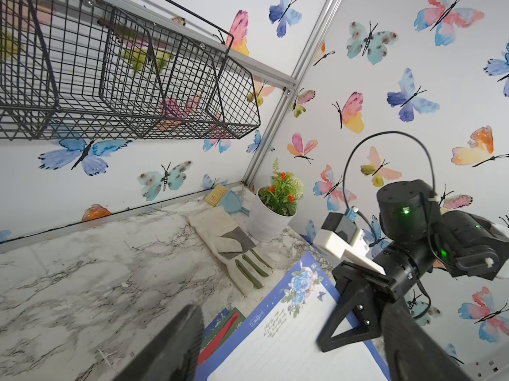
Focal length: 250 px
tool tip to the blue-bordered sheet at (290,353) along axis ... 8.6 centimetres.
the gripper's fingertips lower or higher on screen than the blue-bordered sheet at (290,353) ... Higher.
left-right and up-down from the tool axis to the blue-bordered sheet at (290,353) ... 0.1 centimetres to the left, 18.1 centimetres down.
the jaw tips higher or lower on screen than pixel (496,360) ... Higher.
